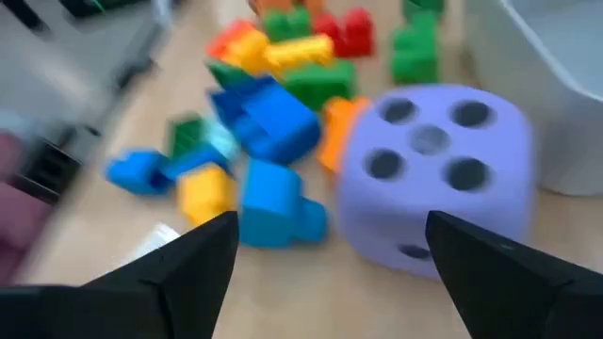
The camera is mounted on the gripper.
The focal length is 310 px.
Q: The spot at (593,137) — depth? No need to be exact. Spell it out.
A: Five inches
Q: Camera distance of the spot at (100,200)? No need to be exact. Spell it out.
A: Twelve inches
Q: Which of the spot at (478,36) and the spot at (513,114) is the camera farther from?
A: The spot at (478,36)
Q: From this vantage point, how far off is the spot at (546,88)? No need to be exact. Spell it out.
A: Six inches
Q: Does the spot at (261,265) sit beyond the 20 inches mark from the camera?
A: No
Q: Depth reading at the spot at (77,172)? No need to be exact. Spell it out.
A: Thirteen inches
